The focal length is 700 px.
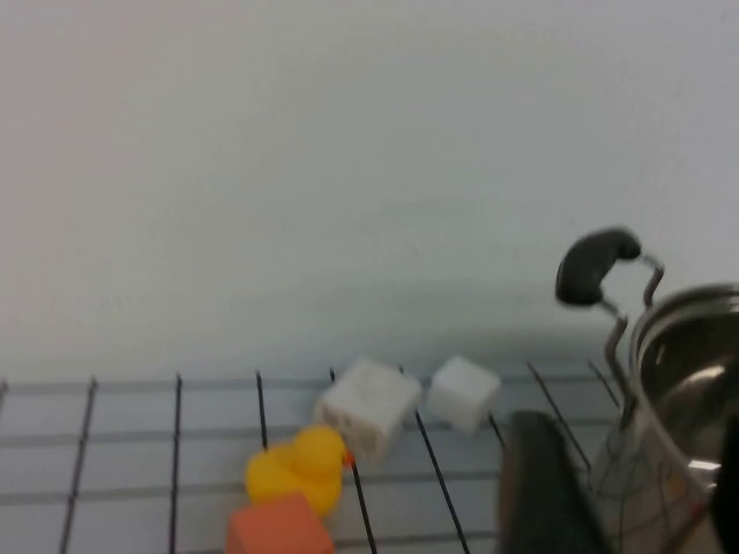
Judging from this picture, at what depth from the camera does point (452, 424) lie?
0.442 m

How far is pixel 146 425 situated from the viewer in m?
0.406

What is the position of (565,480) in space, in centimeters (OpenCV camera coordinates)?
(2.5, 2.4, 8.7)

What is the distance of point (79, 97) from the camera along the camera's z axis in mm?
367

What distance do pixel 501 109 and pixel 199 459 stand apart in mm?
271

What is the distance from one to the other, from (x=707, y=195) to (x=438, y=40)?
235mm

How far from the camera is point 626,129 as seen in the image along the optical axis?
450 mm

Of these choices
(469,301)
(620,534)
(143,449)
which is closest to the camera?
(620,534)

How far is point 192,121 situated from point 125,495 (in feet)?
0.663

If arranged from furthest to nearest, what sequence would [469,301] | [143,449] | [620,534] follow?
1. [469,301]
2. [143,449]
3. [620,534]

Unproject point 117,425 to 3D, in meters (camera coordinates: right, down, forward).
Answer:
(-0.142, 0.080, 0.402)

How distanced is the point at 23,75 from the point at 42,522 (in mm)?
222

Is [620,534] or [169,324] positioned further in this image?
[169,324]

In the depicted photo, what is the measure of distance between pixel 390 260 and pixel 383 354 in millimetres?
78

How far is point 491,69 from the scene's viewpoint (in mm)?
408

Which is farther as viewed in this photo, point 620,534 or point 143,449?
point 143,449

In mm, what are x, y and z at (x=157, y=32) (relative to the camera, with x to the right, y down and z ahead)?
(-106, -130, 360)

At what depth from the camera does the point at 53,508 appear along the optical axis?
347mm

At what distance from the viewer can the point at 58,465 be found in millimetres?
371

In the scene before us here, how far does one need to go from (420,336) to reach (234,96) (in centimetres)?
21.5

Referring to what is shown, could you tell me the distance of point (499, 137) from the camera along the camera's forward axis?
433mm

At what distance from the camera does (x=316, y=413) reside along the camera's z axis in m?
0.410
